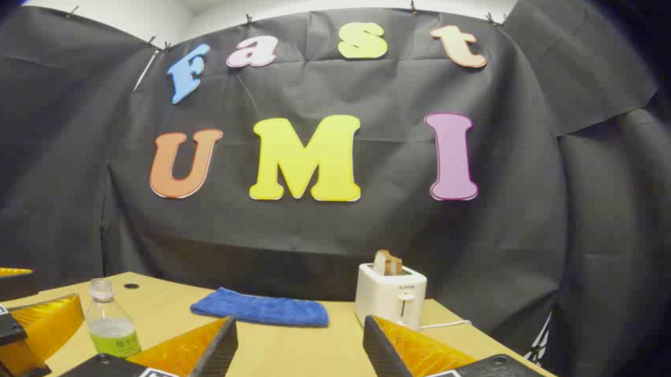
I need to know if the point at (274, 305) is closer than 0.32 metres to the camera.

No

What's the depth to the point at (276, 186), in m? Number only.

0.788

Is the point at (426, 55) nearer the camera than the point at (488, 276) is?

No

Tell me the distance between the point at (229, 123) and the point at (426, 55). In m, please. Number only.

0.820

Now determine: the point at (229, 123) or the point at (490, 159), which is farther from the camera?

point at (229, 123)

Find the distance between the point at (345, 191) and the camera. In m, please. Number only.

0.762

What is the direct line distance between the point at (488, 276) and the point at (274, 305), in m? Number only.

0.667

